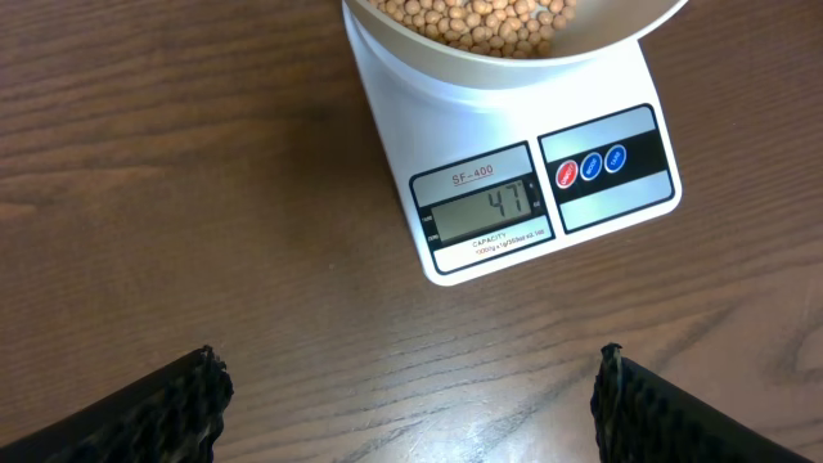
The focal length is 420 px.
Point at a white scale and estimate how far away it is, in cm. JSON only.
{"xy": [535, 167], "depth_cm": 22.4}
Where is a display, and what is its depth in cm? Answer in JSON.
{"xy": [495, 206], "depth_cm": 22.3}
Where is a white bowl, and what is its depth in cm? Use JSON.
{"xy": [502, 72], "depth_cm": 15.2}
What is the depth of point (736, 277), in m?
0.245
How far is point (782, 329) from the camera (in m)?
0.244
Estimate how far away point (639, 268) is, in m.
0.243
